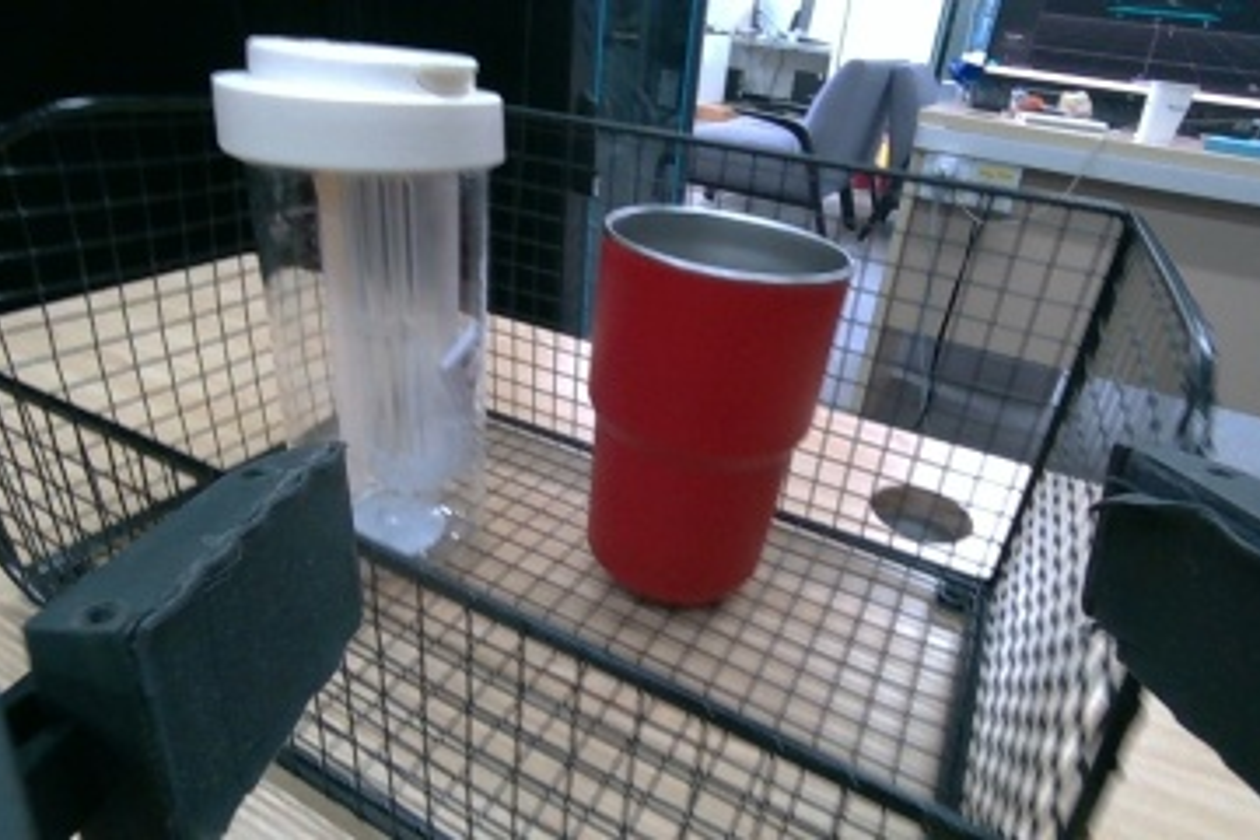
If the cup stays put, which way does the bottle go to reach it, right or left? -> right
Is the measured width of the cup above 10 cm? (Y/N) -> N
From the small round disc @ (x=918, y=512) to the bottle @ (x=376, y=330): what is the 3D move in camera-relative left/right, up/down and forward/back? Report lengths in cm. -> left 21.9 cm / up 7.5 cm / back 14.0 cm
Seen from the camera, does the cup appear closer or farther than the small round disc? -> closer
